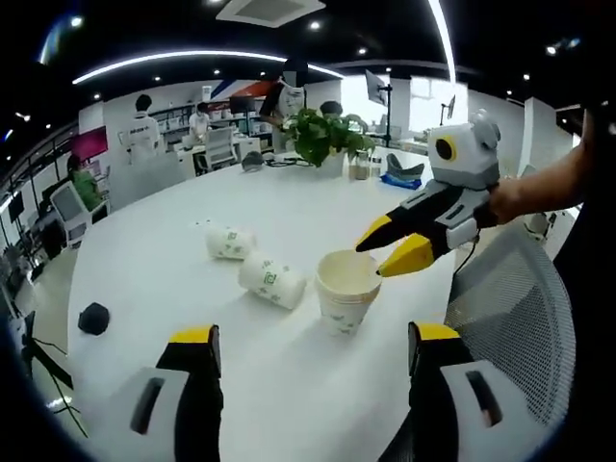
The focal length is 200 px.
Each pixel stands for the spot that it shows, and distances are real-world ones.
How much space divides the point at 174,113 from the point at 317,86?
4.354m

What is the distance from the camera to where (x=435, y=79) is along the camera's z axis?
3.518 metres

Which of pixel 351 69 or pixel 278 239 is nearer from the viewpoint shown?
pixel 278 239

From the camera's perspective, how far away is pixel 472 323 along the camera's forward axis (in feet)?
0.757

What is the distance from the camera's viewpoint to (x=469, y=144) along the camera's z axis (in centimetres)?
13.5

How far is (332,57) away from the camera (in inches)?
150.54

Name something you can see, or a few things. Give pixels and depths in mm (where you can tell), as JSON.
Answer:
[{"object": "round white table", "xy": [173, 220], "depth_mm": 534}, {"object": "grey mesh chair", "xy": [521, 289]}, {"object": "potted plant", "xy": [322, 135], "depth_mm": 716}]

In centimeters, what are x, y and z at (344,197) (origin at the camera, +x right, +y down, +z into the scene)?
(10.2, -10.5, 65.5)

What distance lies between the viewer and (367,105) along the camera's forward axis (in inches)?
188.88

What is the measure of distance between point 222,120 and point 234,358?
5.497 m

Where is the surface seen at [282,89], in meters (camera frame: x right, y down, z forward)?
(-0.253, -1.166, 1.393)

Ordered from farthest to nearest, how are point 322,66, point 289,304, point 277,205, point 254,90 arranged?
point 254,90 > point 322,66 > point 277,205 > point 289,304

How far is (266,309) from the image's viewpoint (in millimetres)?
286

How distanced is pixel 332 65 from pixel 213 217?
19.187 ft

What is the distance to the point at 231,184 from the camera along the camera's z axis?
80.8cm

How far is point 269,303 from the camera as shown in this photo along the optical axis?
0.972 ft

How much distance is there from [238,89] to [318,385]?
256.44 inches

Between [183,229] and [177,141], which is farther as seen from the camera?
[177,141]
